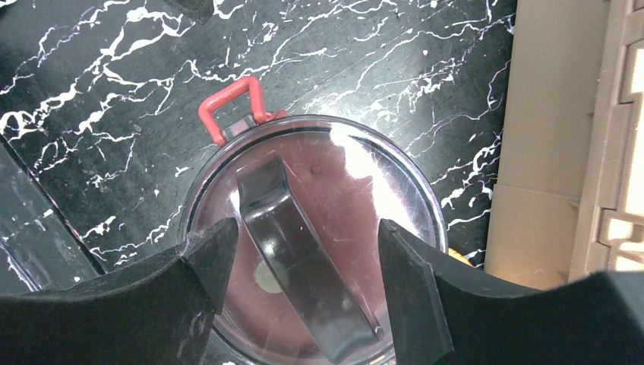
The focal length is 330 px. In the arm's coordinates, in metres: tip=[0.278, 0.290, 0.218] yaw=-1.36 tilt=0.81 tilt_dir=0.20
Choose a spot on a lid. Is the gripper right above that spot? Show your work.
Lid: pixel (309, 176)
Spot straight below the gripper: (305, 224)
Gap right in the image ≈ 0.001 m
Gap up in the image ≈ 0.020 m
Image right, in the arm's axes = (cos(yaw), sin(yaw)) = (cos(-1.36), sin(-1.36)) = (0.209, -0.978)
Image up, in the arm's axes = (-sin(yaw), cos(yaw)) = (0.978, 0.209)
Move = gap right · image right + gap up · image up = 0.001 · (0.209, -0.978) + 0.020 · (0.978, 0.209) = (0.020, 0.003) m
Target = tip + move = (0.278, 0.290) + (0.020, 0.003) = (0.298, 0.293) m
Length of the move = √(0.020² + 0.003²) = 0.02022 m
Lined up (within 0.02 m)? 0.02022 ≥ 0.02, so no
